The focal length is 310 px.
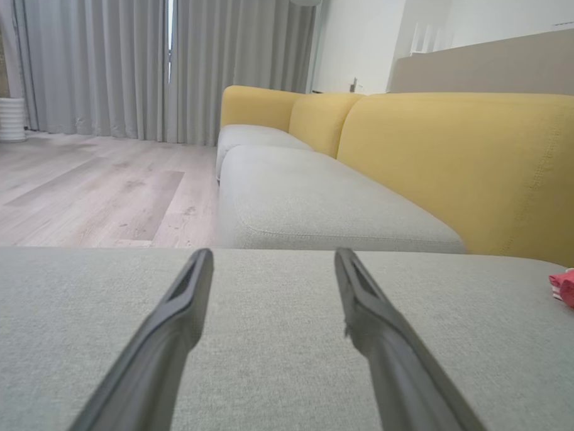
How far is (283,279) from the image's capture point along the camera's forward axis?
0.347 metres

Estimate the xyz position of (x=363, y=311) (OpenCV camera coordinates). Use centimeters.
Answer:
(2.0, 2.5, 8.1)

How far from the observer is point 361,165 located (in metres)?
1.378

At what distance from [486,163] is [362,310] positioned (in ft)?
2.686

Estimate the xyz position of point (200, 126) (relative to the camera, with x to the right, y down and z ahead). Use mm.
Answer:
(-972, -991, 3440)

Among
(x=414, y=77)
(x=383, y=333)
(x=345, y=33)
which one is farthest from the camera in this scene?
(x=345, y=33)

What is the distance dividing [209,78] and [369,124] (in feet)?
8.227

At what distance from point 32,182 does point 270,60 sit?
2.590m

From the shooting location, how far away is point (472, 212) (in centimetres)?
76.6

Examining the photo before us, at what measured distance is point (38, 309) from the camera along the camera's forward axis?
0.246 metres

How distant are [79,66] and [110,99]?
40.4cm

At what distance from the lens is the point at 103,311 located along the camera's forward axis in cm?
25.6

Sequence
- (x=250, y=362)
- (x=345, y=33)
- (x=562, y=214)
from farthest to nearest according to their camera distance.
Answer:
(x=345, y=33) > (x=562, y=214) > (x=250, y=362)

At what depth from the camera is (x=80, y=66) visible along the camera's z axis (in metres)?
3.012

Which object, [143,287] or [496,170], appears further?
[496,170]

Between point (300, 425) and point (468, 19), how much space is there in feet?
6.612

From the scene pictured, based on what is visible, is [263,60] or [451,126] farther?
[263,60]

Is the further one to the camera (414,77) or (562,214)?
(414,77)

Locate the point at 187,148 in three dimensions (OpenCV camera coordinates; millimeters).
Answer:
(-1035, -696, 3166)

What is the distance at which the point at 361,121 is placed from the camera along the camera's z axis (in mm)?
1437

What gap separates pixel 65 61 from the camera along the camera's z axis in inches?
117.16

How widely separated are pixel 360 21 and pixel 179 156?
1783 mm

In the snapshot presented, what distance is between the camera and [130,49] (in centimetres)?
306.0
